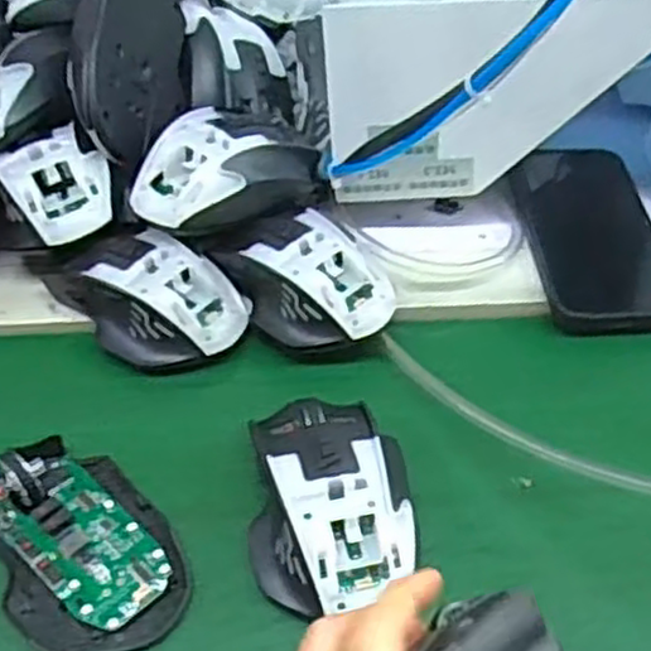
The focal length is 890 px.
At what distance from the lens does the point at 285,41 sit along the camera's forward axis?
1.977 feet

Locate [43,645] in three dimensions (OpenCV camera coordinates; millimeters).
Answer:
(-118, 134, 374)

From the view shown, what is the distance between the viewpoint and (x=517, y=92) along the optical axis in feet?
1.622

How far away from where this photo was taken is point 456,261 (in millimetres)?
535

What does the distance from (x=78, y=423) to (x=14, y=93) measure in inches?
7.51

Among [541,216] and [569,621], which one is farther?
[541,216]

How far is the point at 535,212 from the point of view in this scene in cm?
71.8

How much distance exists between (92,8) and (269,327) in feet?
0.666

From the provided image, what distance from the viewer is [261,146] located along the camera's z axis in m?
0.504

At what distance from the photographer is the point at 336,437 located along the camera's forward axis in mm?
407

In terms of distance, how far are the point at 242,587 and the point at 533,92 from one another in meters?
0.304

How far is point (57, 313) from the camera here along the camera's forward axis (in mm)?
507

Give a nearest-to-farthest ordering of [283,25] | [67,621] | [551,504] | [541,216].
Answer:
1. [67,621]
2. [551,504]
3. [283,25]
4. [541,216]

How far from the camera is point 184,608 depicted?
1.273 feet

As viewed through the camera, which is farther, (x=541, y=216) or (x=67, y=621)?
(x=541, y=216)

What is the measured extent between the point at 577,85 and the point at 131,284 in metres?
0.262

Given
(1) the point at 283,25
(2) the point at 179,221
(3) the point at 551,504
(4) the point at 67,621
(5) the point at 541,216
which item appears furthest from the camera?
(5) the point at 541,216

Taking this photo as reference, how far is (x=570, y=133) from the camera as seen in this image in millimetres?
651

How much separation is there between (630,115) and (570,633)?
40.6 cm

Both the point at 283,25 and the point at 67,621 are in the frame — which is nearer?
the point at 67,621

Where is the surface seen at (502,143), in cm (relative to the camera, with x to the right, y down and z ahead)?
(10.2, -10.5, 51.2)

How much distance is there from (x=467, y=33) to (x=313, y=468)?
0.764ft

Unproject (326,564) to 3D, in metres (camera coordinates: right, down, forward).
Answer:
(0.000, 0.102, 0.375)
